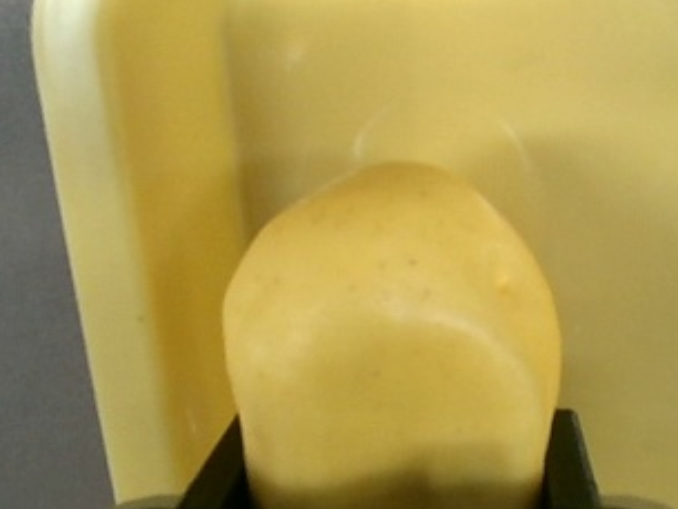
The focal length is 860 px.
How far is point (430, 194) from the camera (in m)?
0.139
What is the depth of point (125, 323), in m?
0.180
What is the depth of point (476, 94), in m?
0.185
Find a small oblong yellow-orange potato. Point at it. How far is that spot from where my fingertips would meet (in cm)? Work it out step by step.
Where the fingertips would meet: pixel (406, 493), depth ≈ 16.4 cm
Small oblong yellow-orange potato: pixel (392, 401), depth ≈ 12.7 cm
Ahead = object depth − fingertip depth = 12.7 − 16.4 = -3.7 cm
Right of the fingertips ≈ 0.0 cm
Down from the fingertips ≈ -2.8 cm
Distance = √(ahead² + right² + down²) = √((-3.7)² + 0.0² + (-2.8)²) = 4.6 cm
